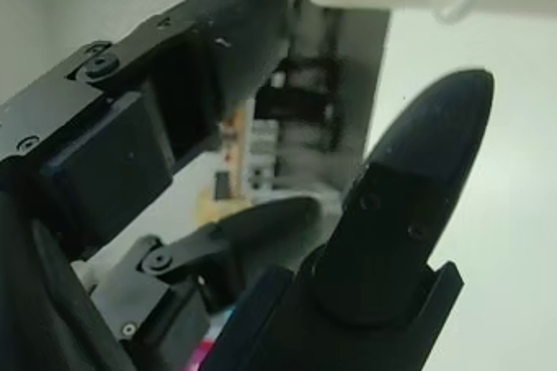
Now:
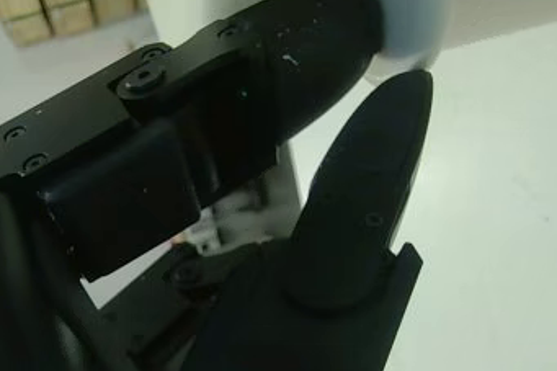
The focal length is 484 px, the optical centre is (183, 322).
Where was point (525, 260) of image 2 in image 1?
[526, 236]
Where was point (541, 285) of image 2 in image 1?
[529, 259]
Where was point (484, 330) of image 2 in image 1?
[471, 292]
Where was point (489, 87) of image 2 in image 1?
out of view
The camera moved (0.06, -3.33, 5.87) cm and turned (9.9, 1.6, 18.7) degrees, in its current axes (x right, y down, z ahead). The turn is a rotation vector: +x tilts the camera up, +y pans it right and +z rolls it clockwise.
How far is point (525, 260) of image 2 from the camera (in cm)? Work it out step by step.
Same point in image 1: (526, 236)
Lens distortion: small
Corrected for the turn = (526, 236) rotated by (-9.9, -1.6, -18.7) degrees = (465, 222)
Shift in x = 465 - 525 = -60 px
Pixels from centre = 465 - 183 = 282 px
Depth = (focal length * move right - pixels from centre * move ahead) / shift = (484 * 0.06 - 282 * 5.87) / (-60) = (29.04 - 1655.34) / (-60) = -1626.3 / (-60) = 27.1 cm
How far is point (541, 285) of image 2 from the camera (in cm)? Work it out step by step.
Same point in image 1: (529, 259)
Lens distortion: small
Corrected for the turn = (529, 259) rotated by (-9.9, -1.6, -18.7) degrees = (477, 241)
Shift in x = 477 - 541 = -64 px
Pixels from centre = 477 - 183 = 294 px
Depth = (focal length * move right - pixels from centre * move ahead) / shift = (484 * 0.06 - 294 * 5.87) / (-64) = (29.04 - 1725.78) / (-64) = -1696.74 / (-64) = 26.5 cm
